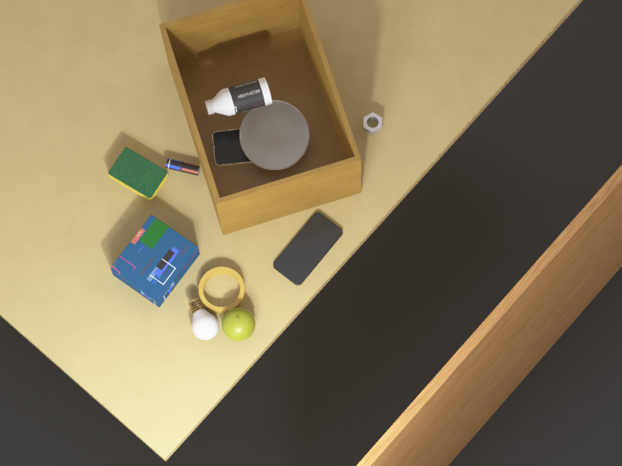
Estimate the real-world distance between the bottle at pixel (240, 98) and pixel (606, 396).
4.7 feet.
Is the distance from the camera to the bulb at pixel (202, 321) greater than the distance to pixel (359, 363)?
No.
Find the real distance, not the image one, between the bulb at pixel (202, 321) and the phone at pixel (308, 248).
0.9 feet.
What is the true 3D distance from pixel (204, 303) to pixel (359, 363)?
3.3 feet.
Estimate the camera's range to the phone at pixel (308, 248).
14.7 feet.
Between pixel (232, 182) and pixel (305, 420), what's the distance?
3.3 feet.
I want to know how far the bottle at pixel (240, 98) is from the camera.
14.6 feet.
